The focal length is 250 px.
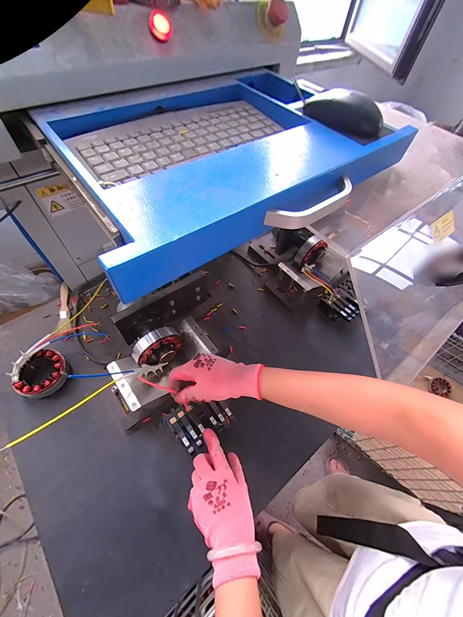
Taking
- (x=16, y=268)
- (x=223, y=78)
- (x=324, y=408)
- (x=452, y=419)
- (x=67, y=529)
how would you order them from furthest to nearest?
(x=16, y=268)
(x=223, y=78)
(x=67, y=529)
(x=324, y=408)
(x=452, y=419)

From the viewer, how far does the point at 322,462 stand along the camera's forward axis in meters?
1.109

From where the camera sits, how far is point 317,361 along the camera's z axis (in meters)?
0.553

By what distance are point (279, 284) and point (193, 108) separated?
39.6cm

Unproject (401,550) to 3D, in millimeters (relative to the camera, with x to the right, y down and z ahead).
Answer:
(218, 310, 328)

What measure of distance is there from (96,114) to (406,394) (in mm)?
530

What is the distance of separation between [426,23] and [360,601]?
1705mm

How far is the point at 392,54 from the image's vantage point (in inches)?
41.19

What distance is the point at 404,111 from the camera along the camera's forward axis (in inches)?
49.63

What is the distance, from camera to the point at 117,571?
0.359m

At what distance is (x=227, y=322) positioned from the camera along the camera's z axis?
0.593 meters

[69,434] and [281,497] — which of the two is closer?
[69,434]

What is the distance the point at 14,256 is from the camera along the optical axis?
3.367 feet

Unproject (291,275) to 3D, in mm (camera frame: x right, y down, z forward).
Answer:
(144, -78, 602)

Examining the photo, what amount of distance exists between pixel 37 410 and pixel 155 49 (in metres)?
0.615

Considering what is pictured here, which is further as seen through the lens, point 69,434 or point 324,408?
point 69,434

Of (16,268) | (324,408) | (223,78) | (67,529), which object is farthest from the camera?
(16,268)

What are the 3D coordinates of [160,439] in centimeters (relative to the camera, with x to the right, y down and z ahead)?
(-12.8, 23.7, 46.0)

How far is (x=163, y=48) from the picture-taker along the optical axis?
1.192 feet

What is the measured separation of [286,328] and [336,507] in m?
0.466

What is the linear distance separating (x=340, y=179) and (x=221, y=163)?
0.508 feet

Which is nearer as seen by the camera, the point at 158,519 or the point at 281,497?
the point at 158,519

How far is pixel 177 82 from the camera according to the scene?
15.41 inches
